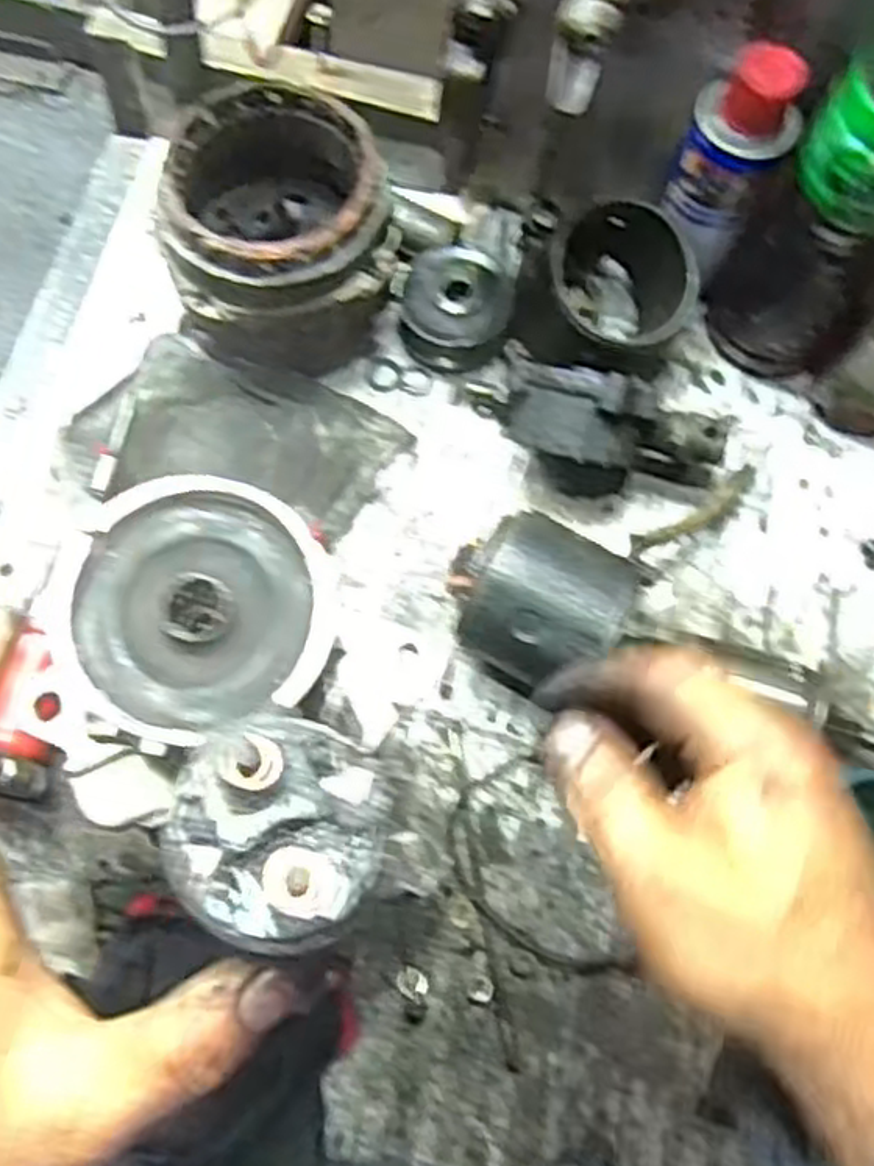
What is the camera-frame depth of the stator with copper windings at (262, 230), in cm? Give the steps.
Edges: (275, 84), (275, 372)
Physical span across the line of sight ≈ 16.7 cm
Apparent span = 372 - 84 = 288 px
Focal length ≈ 1020 px
Depth = focal length · physical span / apparent span = 1020 · 16.7 / 288 = 59.1 cm
